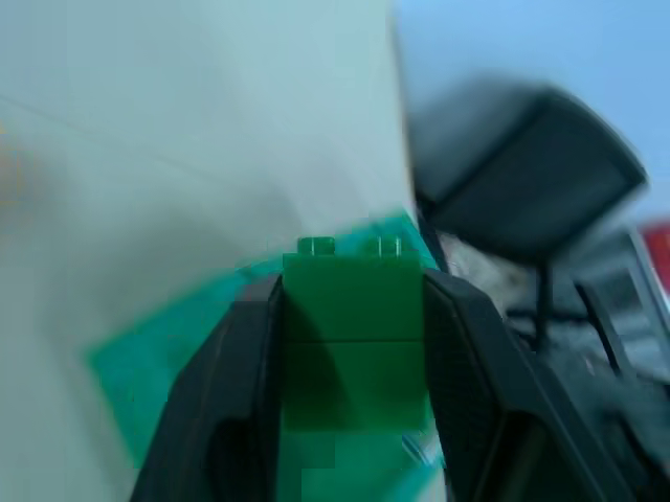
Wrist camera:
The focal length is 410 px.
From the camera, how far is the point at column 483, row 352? Somewhere near 0.062 m.
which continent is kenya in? africa
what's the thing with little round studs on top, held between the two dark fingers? a toy building brick
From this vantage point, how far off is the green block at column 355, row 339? It's 0.086 m away.
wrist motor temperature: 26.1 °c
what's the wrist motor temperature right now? the wrist motor is at 26.1 °c.
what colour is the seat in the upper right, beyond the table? it's black or very dark grey.
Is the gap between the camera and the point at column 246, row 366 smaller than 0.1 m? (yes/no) Yes
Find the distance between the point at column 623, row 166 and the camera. The point at column 623, row 166 sits about 0.821 m away.
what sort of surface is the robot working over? a pale tabletop
